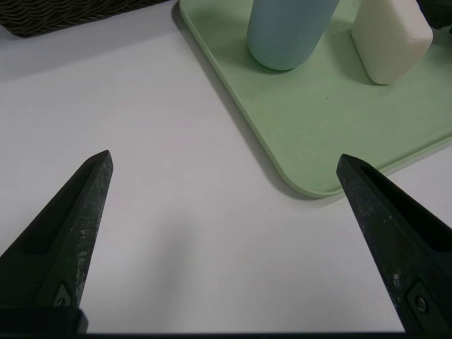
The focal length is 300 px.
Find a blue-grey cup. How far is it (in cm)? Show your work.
Pixel: (287, 21)
Opposite edges: (247, 35), (321, 35)
Size in the image = 321 − 247 = 74 px
Actual size ≈ 6.6 cm
Distance from the camera = focal length × actual size / size in the image = 300 × 6.6 / 74 = 26.8 cm
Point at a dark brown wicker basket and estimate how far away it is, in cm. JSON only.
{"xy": [29, 18], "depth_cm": 27.8}
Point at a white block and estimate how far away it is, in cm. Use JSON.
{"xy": [391, 32], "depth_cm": 26.4}
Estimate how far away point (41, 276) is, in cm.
6.7
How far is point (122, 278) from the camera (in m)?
0.209
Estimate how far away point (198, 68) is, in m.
0.297
